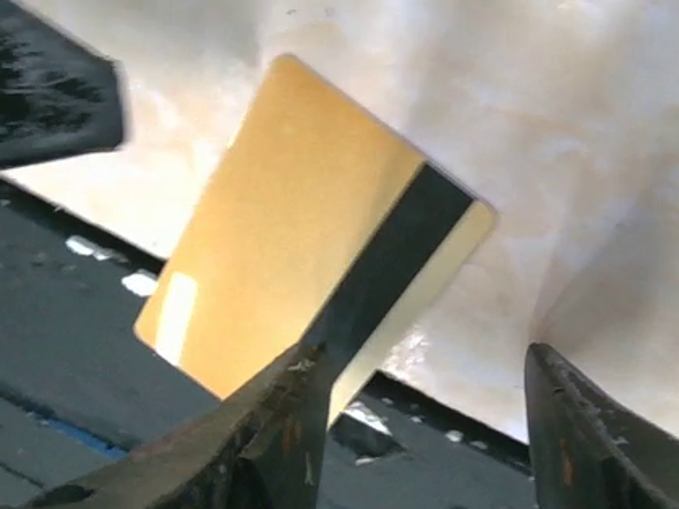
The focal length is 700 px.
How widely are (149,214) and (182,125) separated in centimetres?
2.5

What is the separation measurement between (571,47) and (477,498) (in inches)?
4.22

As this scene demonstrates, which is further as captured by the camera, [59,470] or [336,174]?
[59,470]

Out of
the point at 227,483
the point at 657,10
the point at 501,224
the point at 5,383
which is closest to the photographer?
the point at 227,483

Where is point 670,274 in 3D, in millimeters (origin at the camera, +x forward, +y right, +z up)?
(126, 63, -4)

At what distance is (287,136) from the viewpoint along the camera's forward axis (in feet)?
0.482

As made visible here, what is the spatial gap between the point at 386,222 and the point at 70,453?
12.5cm

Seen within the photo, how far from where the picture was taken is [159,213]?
6.65 inches

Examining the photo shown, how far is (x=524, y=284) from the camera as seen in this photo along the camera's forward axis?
140 mm

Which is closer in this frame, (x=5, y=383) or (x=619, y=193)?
(x=619, y=193)

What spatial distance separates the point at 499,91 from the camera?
0.125 m

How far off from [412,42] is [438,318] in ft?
0.191

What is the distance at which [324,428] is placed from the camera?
16.3 cm

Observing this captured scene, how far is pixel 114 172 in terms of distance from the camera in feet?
0.555

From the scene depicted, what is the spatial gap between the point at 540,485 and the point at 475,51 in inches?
3.41

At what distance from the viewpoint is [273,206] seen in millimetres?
156

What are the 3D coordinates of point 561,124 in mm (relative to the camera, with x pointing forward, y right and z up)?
(123, 40, 24)

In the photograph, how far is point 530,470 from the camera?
0.518ft

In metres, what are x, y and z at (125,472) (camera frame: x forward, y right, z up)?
(0.085, -0.024, -0.025)

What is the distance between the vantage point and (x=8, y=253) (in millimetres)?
192

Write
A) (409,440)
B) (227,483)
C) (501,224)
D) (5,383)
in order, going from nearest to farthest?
(227,483) < (501,224) < (409,440) < (5,383)

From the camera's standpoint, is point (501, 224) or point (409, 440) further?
point (409, 440)

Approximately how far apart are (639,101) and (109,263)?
0.421 ft
